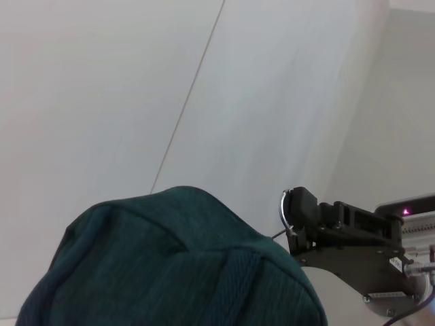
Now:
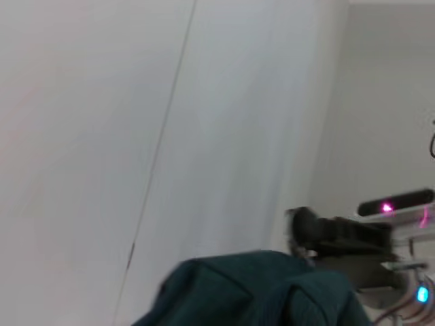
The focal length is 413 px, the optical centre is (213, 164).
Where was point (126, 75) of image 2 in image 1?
[156, 34]
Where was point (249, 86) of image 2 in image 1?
[282, 73]
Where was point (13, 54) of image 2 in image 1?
out of view
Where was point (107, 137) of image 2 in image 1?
[128, 98]
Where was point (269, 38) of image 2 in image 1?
[309, 25]
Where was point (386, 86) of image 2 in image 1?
[422, 96]
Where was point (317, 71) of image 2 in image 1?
[353, 71]
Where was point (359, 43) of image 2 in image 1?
[400, 48]
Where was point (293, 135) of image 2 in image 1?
[319, 133]
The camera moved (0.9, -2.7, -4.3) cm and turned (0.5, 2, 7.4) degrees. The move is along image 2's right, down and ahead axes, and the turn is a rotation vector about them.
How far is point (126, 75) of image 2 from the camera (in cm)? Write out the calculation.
Same point in image 1: (156, 34)
Lens distortion: small
Corrected for the turn = (156, 34) rotated by (-0.5, -2, -7.4) degrees = (125, 47)
Shift in y = 47 - 75 = -28 px
Pixels from centre = 47 - 164 = -117 px
Depth = (focal length × move down - pixels from centre × move ahead) / shift = (413 × (-2.7) - (-117) × (-4.3)) / (-28) = (-1115.1 - 503.1) / (-28) = -1618.2 / (-28) = 57.8 cm
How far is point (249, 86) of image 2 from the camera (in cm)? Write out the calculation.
Same point in image 1: (282, 73)
Lens distortion: small
Corrected for the turn = (282, 73) rotated by (-0.5, -2, -7.4) degrees = (255, 70)
Shift in y = 70 - 86 = -16 px
Pixels from centre = 70 - 164 = -94 px
Depth = (focal length × move down - pixels from centre × move ahead) / shift = (413 × (-2.7) - (-94) × (-4.3)) / (-16) = (-1115.1 - 404.2) / (-16) = -1519.3 / (-16) = 95.0 cm
